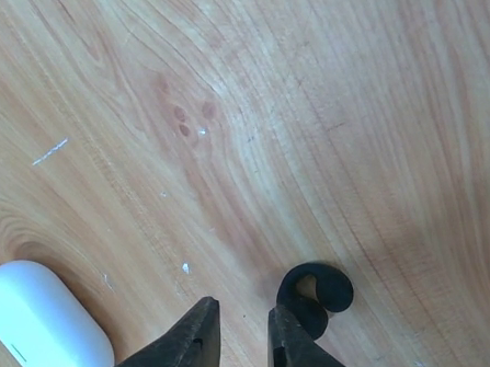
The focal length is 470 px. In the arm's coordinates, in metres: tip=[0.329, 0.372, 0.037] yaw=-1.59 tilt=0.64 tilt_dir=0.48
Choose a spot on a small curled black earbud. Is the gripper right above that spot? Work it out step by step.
Small curled black earbud: pixel (317, 289)
Where the gripper would land: (264, 285)
Error right in the image ~ 0.021 m
Error up in the image ~ 0.003 m
Image right, in the arm's axes = (cos(yaw), sin(yaw)) = (cos(-1.59), sin(-1.59)) = (-0.019, -1.000)
Image up, in the arm's axes = (-sin(yaw), cos(yaw)) = (1.000, -0.019)
Move = error right * image right + error up * image up = 0.021 * (-0.019, -1.000) + 0.003 * (1.000, -0.019) = (0.003, -0.021) m
New position = tip + move = (0.329, 0.372) + (0.003, -0.021) = (0.332, 0.351) m
Length of the move = sqrt(0.003**2 + (-0.021)**2) = 0.021 m
Lined up (within 0.02 m)? 0.021 >= 0.02, so no
